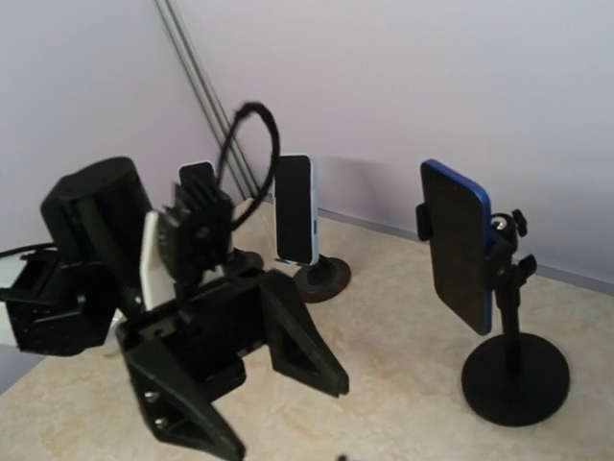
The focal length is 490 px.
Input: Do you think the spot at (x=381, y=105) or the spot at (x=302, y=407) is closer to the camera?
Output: The spot at (x=302, y=407) is nearer the lens.
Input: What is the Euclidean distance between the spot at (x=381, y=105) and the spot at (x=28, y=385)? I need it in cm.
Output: The distance is about 73.0cm.
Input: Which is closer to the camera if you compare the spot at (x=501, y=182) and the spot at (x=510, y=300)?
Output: The spot at (x=510, y=300) is closest.
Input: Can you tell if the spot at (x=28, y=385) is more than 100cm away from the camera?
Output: no
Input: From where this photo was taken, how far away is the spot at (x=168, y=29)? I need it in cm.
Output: Roughly 88.0cm.
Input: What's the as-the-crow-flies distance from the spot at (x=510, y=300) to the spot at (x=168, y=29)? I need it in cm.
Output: I get 78.6cm.
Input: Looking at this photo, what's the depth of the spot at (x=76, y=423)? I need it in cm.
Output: It's roughly 64.4cm from the lens.
